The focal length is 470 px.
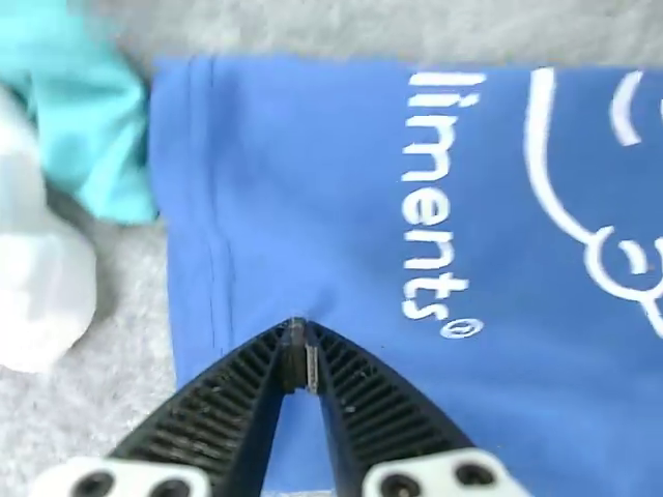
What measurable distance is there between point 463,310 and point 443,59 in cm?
7.7

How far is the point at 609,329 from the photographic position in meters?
0.147

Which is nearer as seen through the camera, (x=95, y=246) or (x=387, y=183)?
(x=387, y=183)

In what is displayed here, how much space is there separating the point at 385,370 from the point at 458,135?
0.074 meters

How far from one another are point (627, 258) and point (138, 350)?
16.7 cm

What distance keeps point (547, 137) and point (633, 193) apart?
30 millimetres

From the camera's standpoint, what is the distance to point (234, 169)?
145 millimetres

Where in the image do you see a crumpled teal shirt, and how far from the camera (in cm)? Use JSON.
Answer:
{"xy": [93, 124], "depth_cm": 13.4}

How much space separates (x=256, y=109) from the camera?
0.142 m

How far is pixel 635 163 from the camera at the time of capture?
0.445ft

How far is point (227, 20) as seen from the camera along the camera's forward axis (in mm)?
145

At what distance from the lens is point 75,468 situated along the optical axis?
0.238 feet

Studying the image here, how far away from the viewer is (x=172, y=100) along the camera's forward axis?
5.51 inches

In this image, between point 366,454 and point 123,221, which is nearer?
point 366,454

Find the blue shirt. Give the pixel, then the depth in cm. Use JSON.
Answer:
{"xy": [394, 207], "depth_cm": 14.5}

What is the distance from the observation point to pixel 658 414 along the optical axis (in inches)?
5.90

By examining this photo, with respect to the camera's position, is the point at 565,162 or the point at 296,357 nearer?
the point at 296,357

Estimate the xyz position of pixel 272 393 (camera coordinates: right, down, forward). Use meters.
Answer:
(-0.011, 0.034, 0.106)

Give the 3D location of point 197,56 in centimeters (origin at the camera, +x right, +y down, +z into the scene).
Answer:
(-3.8, -5.8, 14.7)
